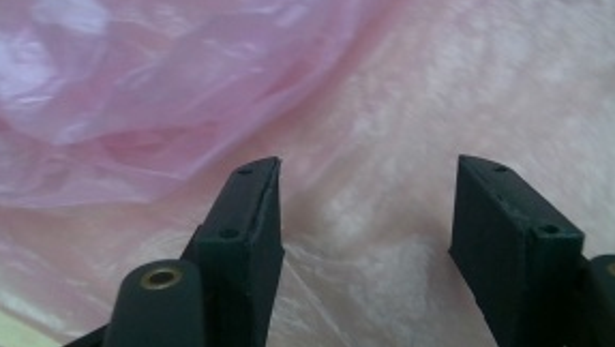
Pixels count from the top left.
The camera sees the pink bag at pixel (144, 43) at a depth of 0.117 metres.
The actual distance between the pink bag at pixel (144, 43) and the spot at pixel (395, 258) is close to 0.081 metres.
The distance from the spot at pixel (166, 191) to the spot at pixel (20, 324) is 0.043 metres.
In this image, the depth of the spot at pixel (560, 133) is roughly 0.122 metres.
